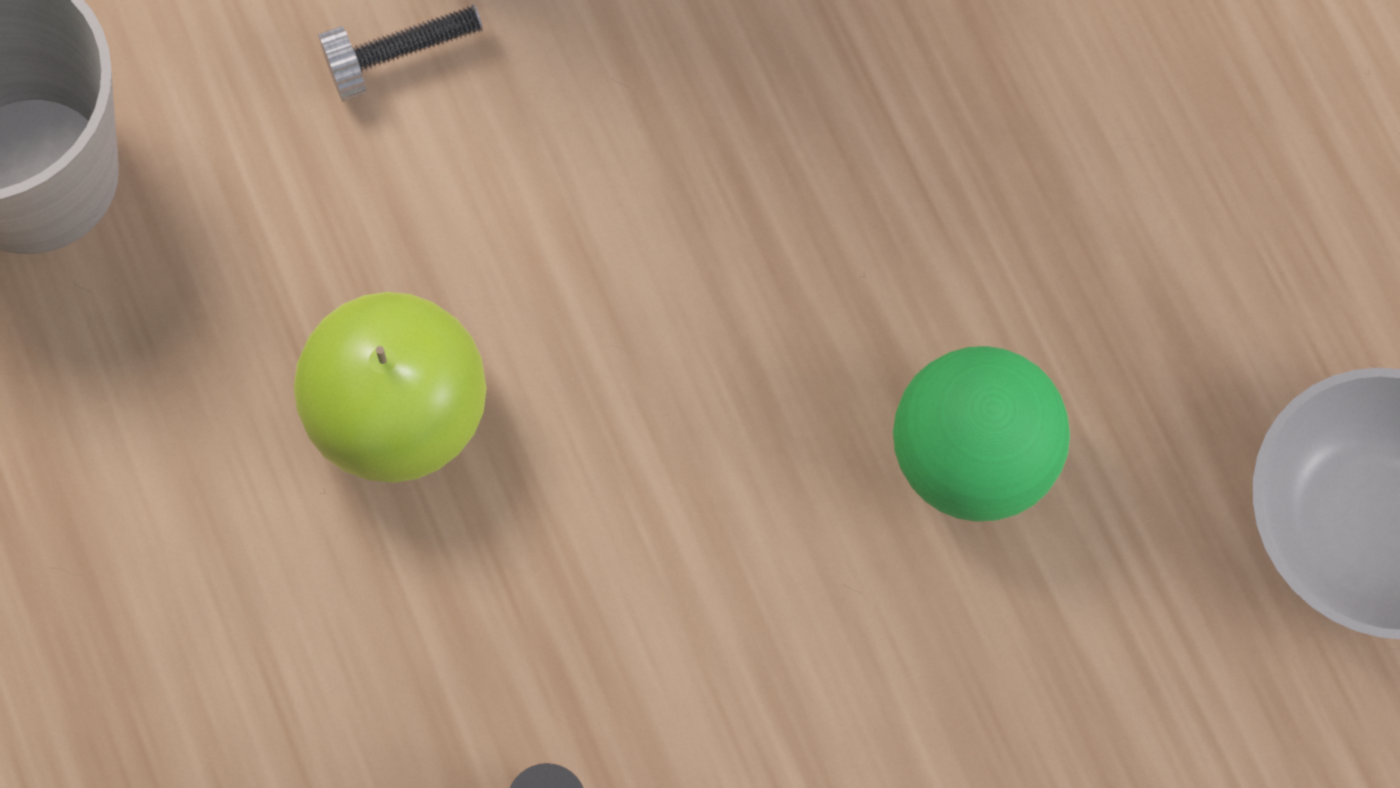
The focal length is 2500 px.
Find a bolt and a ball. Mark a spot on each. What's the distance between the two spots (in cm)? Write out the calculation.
Bolt: at (389, 47), depth ≈ 83.5 cm
Ball: at (981, 433), depth ≈ 76.1 cm
Offset across the image ≈ 22.8 cm
Depth offset = 83.5 - 76.1 = 7.4 cm
Distance = √(offset across the image² + depth offset²) = √(22.8² + 7.4²) = 24.0 cm
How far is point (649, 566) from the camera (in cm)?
80.1
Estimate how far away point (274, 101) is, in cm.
84.5
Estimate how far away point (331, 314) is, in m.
0.780
